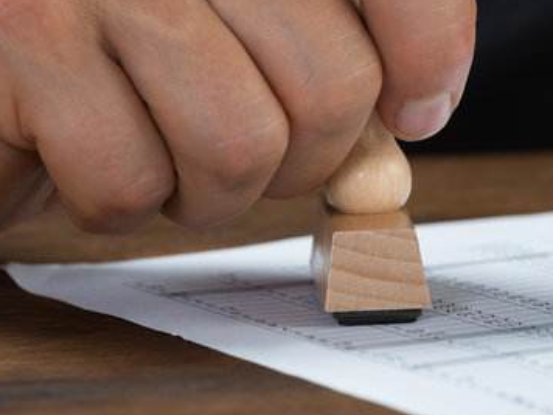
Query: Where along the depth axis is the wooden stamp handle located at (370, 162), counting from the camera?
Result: It's about 13.8 inches away.
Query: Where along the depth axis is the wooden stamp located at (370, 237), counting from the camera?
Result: It's about 12.9 inches away.
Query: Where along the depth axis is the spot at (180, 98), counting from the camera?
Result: It's about 12.9 inches away.
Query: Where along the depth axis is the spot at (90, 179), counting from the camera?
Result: It's about 13.3 inches away.
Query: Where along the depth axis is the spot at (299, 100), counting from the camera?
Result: It's about 13.2 inches away.
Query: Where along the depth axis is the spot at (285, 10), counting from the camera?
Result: It's about 13.0 inches away.
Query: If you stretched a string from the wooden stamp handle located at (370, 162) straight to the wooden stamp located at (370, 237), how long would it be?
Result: I get 1.1 inches.
